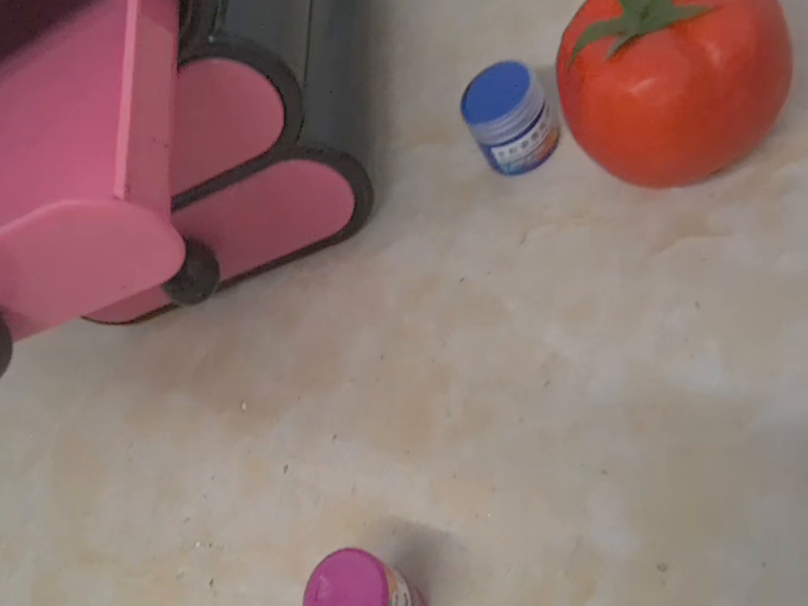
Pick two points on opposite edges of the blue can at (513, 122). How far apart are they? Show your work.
True span ~ 4.4 cm
Edge pixels: (483, 70), (538, 165)
Apparent span = sqrt((538 - 483)**2 + (165 - 70)**2) = 110 px
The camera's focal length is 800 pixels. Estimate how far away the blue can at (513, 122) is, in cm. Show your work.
Distance from the camera = focal length * true span / apparent span = 800 * 4.4 / 110 = 32.0 cm
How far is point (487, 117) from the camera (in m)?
0.334
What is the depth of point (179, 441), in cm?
39.0
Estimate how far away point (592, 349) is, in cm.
29.2
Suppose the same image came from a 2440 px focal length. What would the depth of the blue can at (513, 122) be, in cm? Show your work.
Distance from the camera = focal length * true span / apparent span = 2440 * 4.4 / 110 = 97.6 cm
